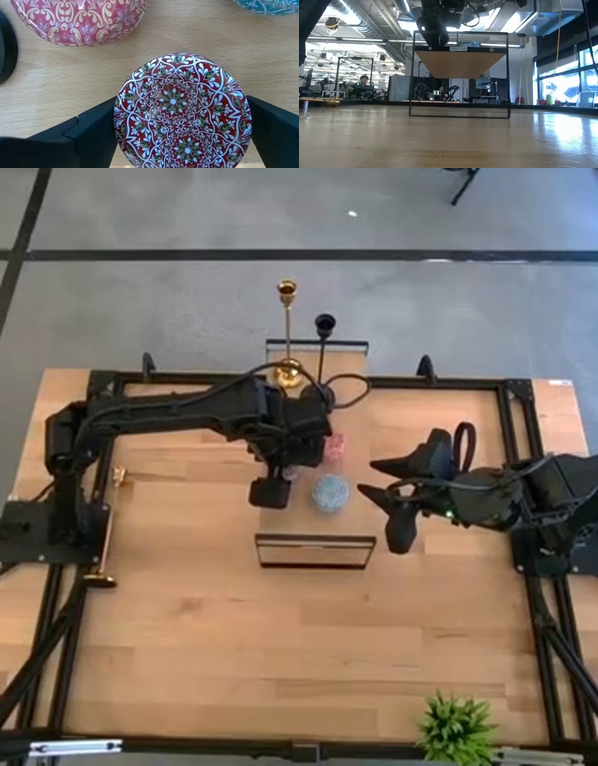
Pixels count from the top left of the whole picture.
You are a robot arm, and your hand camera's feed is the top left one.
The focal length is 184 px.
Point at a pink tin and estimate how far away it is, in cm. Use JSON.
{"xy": [76, 1], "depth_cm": 7.9}
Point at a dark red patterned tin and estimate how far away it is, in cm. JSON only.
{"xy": [181, 111], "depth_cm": 7.9}
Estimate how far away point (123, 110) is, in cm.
8.2
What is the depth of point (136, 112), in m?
0.081
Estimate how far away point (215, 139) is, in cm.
7.9
